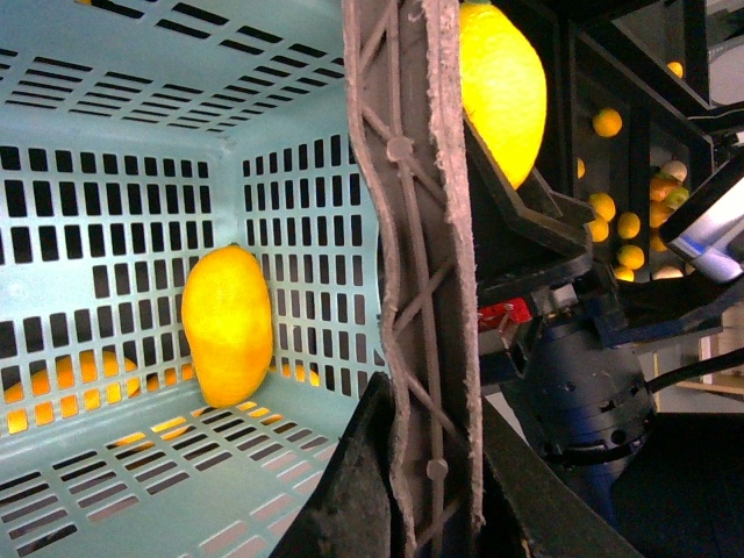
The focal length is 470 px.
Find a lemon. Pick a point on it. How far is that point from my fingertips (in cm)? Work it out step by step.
Where the fingertips would meet: pixel (417, 368), depth ≈ 10.2 cm
Lemon: pixel (227, 327), depth ≈ 31.1 cm
Ahead = object depth - fingertip depth = 31.1 - 10.2 = 20.9 cm
Right of the fingertips ≈ -10.7 cm
Down from the fingertips ≈ 1.0 cm
Total distance = sqrt(ahead^2 + right^2 + down^2) = sqrt(20.9^2 + (-10.7)^2 + 1.0^2) = 23.5 cm
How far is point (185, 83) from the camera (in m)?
0.231
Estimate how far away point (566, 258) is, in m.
0.135
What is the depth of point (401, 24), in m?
0.072
